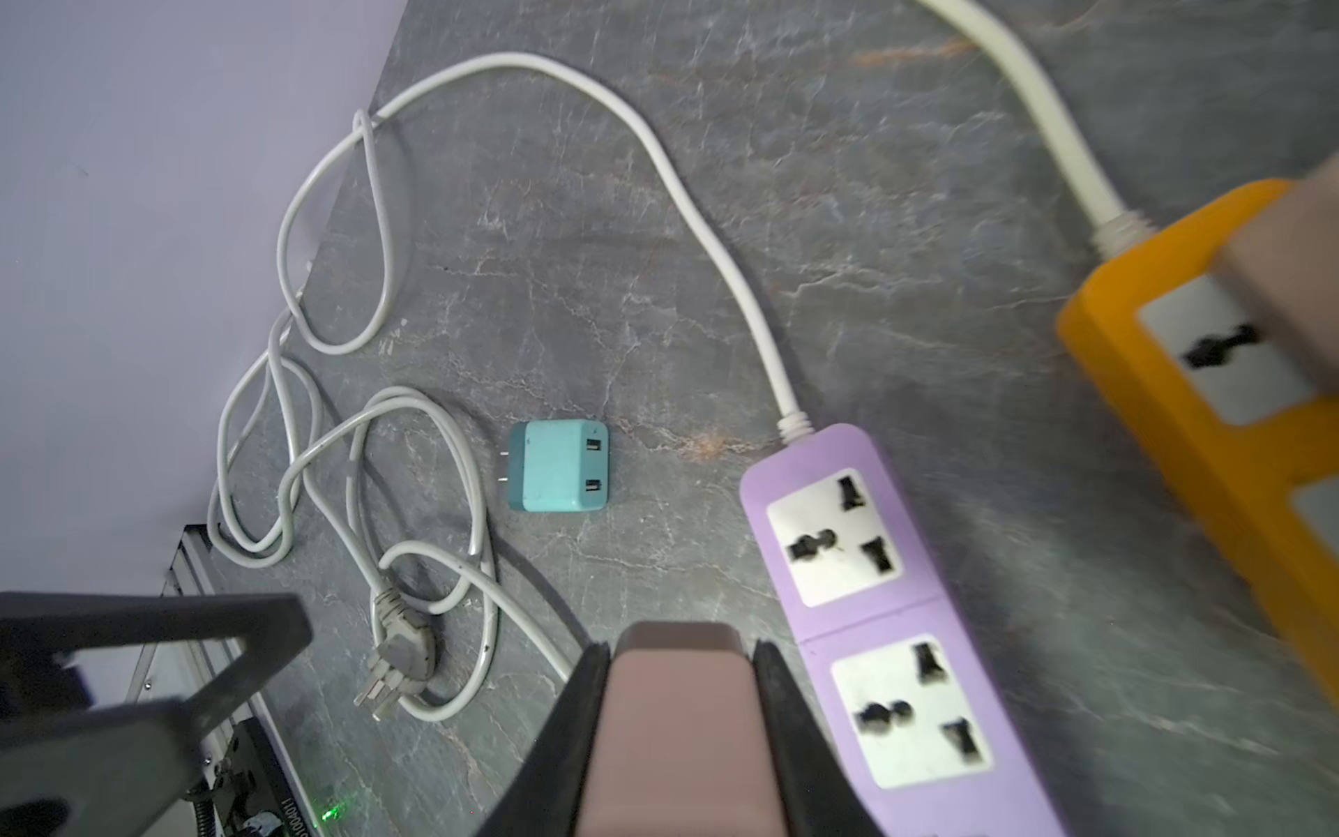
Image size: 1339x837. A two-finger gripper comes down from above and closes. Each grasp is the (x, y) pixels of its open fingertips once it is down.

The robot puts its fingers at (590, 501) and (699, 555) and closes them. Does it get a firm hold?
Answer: No

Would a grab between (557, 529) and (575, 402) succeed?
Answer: Yes

